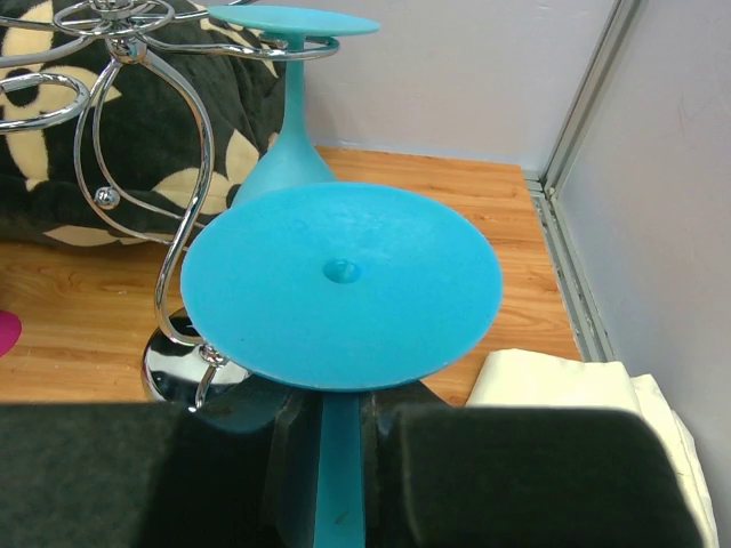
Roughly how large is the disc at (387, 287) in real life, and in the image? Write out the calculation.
Real size ≈ 7.1 cm
Edges: (182, 287), (501, 287)
Size in pixels = 501 - 182 = 319 px
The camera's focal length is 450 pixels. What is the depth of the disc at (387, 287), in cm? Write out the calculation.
Depth = focal length · real size / size in pixels = 450 · 7.1 / 319 = 10.0 cm
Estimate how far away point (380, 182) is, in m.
0.691
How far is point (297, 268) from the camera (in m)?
0.105
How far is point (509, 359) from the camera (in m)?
0.451
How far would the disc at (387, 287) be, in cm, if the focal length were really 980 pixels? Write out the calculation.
Depth = focal length · real size / size in pixels = 980 · 7.1 / 319 = 21.8 cm
